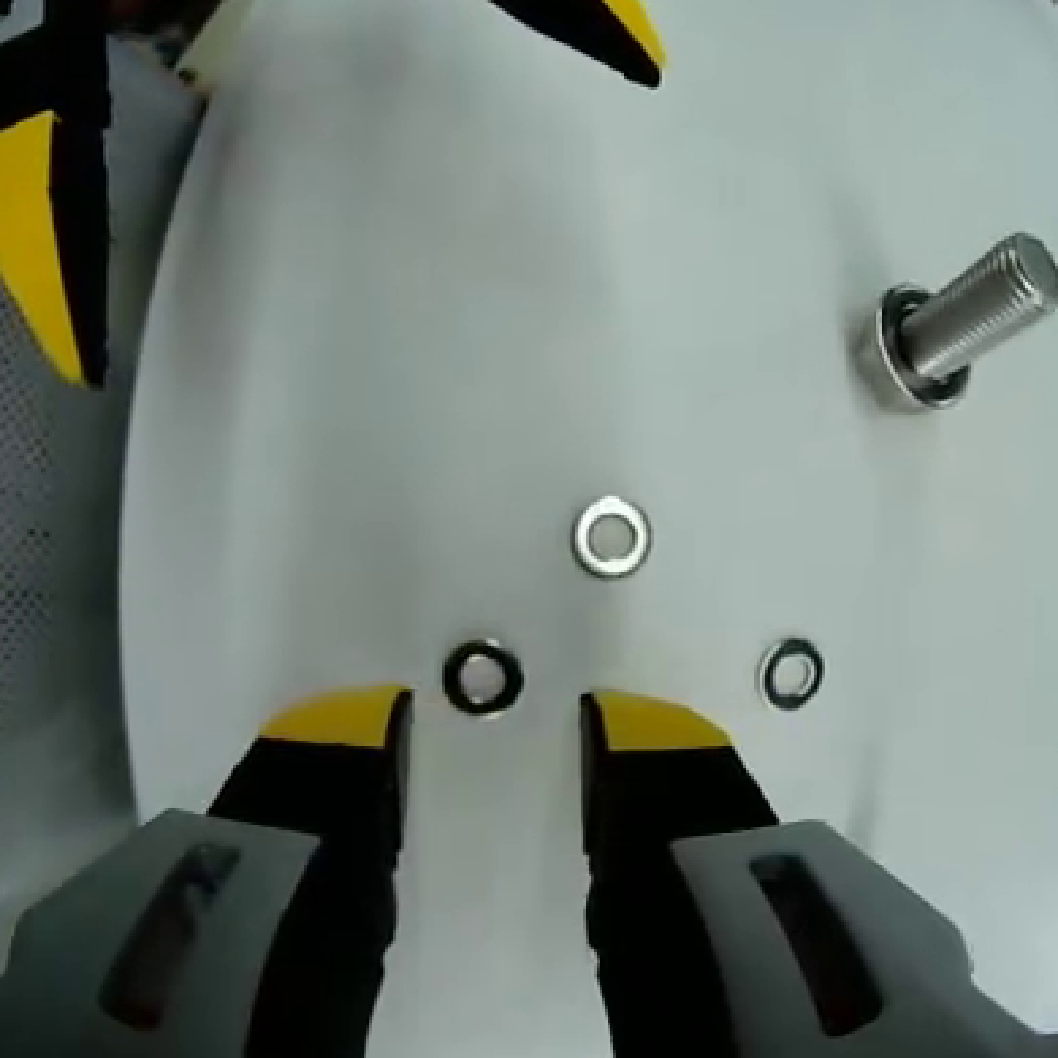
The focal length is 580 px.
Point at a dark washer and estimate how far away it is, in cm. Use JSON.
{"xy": [478, 679], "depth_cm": 13.2}
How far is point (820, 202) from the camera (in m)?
0.150
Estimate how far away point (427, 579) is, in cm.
13.9
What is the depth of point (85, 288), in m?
0.079
